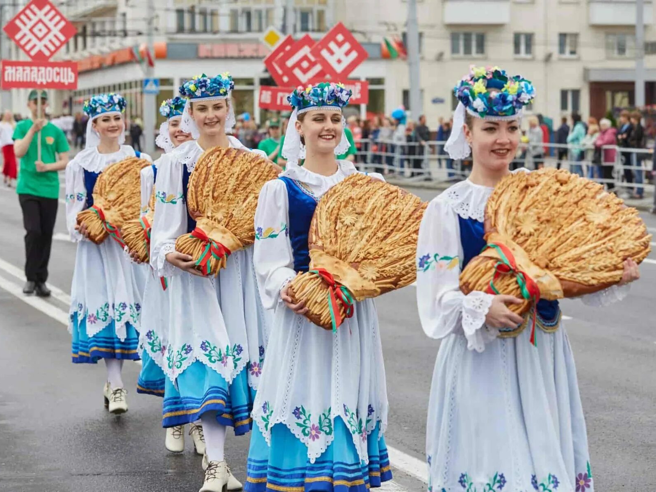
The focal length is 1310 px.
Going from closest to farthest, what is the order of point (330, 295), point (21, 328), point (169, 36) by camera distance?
point (330, 295)
point (21, 328)
point (169, 36)

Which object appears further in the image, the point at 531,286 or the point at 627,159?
the point at 627,159

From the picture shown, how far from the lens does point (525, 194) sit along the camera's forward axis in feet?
14.9

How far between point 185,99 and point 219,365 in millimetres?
1469

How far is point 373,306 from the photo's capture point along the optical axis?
578cm

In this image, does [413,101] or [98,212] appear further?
[413,101]

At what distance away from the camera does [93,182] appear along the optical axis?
30.4 feet

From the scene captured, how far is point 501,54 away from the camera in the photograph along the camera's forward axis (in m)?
65.8

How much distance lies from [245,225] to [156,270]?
2.89 ft

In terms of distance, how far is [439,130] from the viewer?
110 ft

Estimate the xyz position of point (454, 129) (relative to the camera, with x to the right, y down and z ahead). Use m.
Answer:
(0.47, -0.43, 4.86)

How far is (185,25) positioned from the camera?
2540 inches

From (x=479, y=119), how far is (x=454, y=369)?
90 cm

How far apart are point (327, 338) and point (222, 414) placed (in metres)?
1.29

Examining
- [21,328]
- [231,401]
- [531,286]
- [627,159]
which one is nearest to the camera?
[531,286]

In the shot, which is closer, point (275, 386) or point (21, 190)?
point (275, 386)

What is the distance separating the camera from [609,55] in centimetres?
6730

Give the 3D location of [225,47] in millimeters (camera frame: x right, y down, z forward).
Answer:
(-4962, -9577, 63494)

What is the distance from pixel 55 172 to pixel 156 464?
708cm

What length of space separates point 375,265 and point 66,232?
17.1 m

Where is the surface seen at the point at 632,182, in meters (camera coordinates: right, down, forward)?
(5.86, -1.22, 25.37)

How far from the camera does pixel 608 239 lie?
441cm

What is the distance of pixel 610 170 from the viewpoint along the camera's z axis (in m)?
25.4
